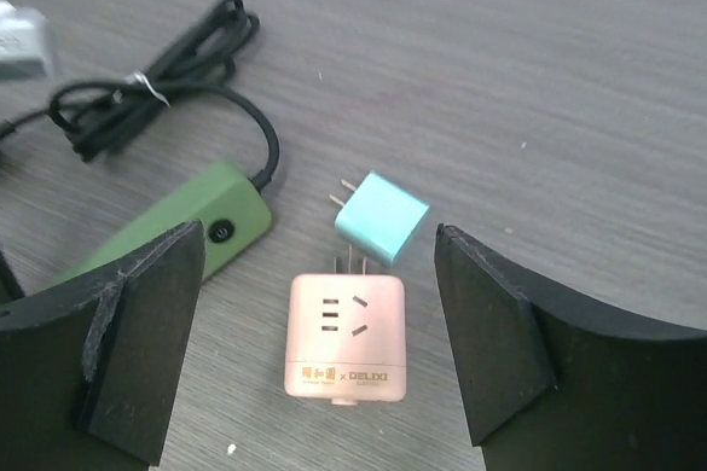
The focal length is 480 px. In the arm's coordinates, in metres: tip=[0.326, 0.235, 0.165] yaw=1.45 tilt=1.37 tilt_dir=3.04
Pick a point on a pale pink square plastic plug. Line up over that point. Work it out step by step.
Pale pink square plastic plug: at (346, 336)
Going straight down, the gripper lands at: (337, 306)
Error right in the picture ≈ 0.004 m
Error up in the picture ≈ -0.015 m
Picture right, in the arm's axes = (cos(yaw), sin(yaw)) = (cos(1.45), sin(1.45)) = (0.121, 0.993)
Picture up, in the arm's axes = (-sin(yaw), cos(yaw)) = (-0.993, 0.121)
Move = error right · picture right + error up · picture up = 0.004 · (0.121, 0.993) + (-0.015) · (-0.993, 0.121) = (0.015, 0.002) m
Target = tip + move = (0.326, 0.235) + (0.015, 0.002) = (0.341, 0.237) m
Length of the move = √(0.015² + 0.002²) = 0.015 m
Lined up before the move (within 0.02 m)? 0.015 < 0.02, so yes
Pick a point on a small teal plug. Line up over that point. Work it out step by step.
Small teal plug: at (382, 217)
Going straight down, the gripper lands at: (337, 306)
Error right in the picture ≈ 0.024 m
Error up in the picture ≈ 0.057 m
Picture right, in the arm's axes = (cos(yaw), sin(yaw)) = (cos(1.45), sin(1.45)) = (0.121, 0.993)
Picture up, in the arm's axes = (-sin(yaw), cos(yaw)) = (-0.993, 0.121)
Move = error right · picture right + error up · picture up = 0.024 · (0.121, 0.993) + 0.057 · (-0.993, 0.121) = (-0.054, 0.031) m
Target = tip + move = (0.326, 0.235) + (-0.054, 0.031) = (0.272, 0.266) m
Length of the move = √((-0.054)² + 0.031²) = 0.062 m
Lined up before the move (within 0.02 m)? 0.062 ≥ 0.02, so no
